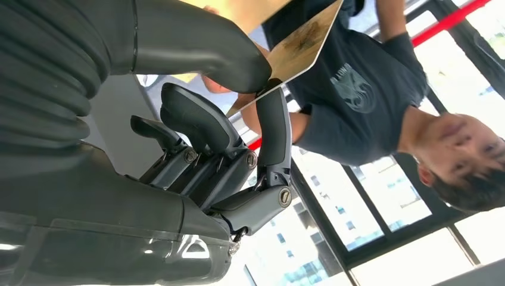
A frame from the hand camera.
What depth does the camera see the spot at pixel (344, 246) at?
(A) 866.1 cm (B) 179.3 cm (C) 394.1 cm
(B)
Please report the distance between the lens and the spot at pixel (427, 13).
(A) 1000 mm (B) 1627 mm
(B)
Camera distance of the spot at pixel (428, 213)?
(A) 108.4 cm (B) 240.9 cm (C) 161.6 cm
(C)
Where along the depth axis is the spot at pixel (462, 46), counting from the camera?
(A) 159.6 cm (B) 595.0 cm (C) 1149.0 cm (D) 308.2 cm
(A)
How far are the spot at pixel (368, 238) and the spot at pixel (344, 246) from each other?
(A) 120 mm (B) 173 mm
(B)
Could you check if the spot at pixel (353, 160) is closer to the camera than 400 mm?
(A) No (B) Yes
(A)
